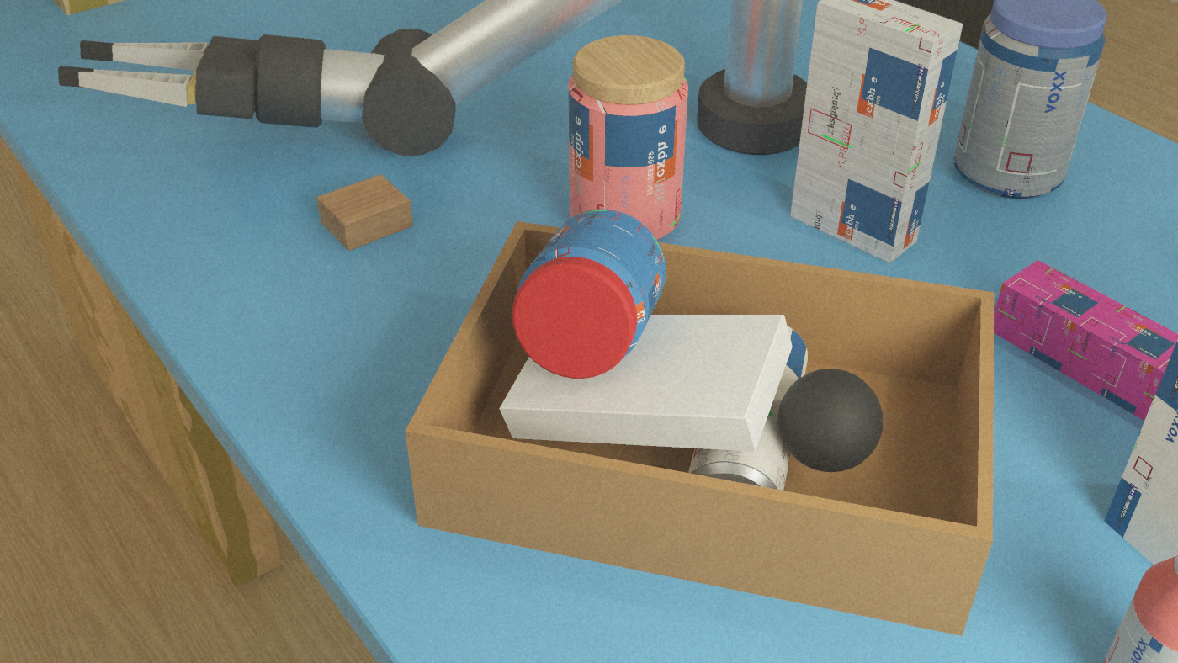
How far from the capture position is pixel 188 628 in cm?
171.2

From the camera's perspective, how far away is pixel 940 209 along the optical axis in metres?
0.933

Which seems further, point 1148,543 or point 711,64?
point 711,64

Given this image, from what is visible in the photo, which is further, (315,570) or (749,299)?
(749,299)

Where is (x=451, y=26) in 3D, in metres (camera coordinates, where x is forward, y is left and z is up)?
(0.957, 0.108, 0.240)

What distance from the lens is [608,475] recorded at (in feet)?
2.043

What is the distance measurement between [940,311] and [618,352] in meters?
0.215

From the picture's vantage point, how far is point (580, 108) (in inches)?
32.83

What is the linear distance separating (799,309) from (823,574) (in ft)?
0.646

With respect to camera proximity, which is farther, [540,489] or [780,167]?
[780,167]

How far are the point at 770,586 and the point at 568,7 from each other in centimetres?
48.4

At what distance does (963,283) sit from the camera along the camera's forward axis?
2.827 feet

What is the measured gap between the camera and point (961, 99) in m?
1.064

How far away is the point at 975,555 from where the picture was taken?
592mm

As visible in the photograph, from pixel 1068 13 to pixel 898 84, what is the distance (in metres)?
0.171

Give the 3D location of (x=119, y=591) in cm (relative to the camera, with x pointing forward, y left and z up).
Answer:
(176.1, 67.9, -37.6)

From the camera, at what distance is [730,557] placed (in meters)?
0.638
